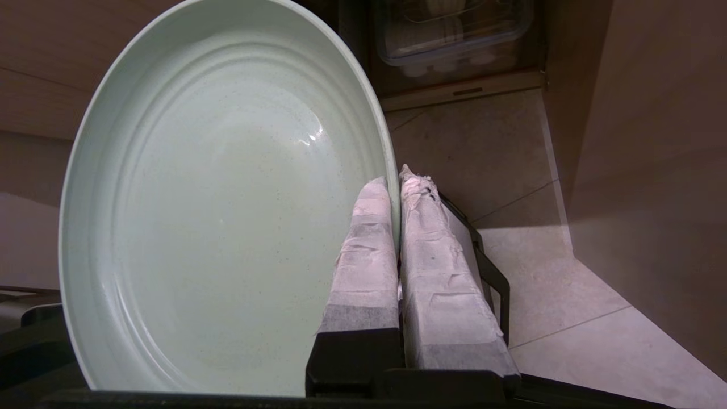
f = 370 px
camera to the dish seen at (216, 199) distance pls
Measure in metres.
0.194 m
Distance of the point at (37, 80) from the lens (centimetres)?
56.8 cm
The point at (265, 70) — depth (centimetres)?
18.3 cm
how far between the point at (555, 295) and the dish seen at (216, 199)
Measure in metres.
0.916 m
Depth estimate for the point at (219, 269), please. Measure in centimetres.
19.1 cm
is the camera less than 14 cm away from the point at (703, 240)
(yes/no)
no
